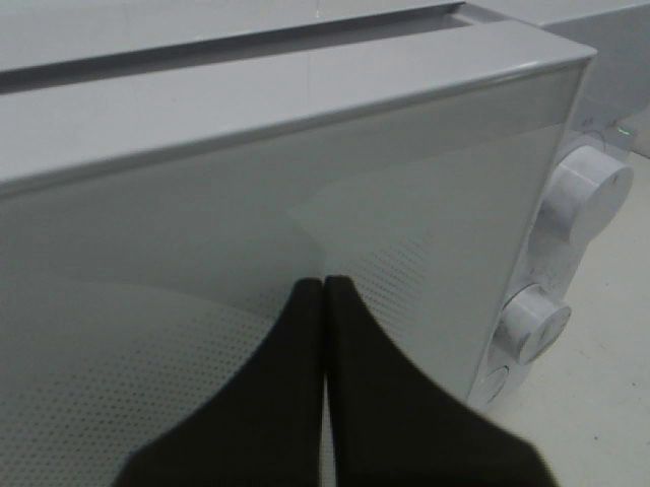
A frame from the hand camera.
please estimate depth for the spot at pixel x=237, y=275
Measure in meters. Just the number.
0.114

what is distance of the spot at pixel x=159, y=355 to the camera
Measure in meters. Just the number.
0.112

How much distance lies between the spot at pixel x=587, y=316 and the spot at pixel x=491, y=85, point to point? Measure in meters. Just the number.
0.392

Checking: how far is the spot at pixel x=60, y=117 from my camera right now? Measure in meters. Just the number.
0.091

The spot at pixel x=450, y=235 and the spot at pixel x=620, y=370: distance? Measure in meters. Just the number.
0.332

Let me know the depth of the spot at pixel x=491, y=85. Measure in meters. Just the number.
0.128

